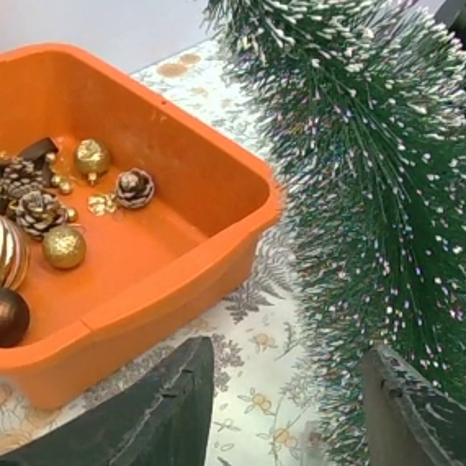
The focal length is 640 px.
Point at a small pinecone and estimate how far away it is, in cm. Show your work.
Position in the image: (38, 210)
Opposite edges: (22, 196), (53, 227)
Span in pixels = √((53 - 22)² + (227 - 196)²) = 44 px
Physical span ≈ 4.1 cm
Distance = focal length · physical span / span in pixels = 640 · 4.1 / 44 = 59.6 cm
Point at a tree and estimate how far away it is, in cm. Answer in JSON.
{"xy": [412, 229], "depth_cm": 20.5}
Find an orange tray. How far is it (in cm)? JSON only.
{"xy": [205, 250], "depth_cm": 46.4}
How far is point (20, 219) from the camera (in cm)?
59.3
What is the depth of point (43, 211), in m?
0.590
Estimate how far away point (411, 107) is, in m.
0.175
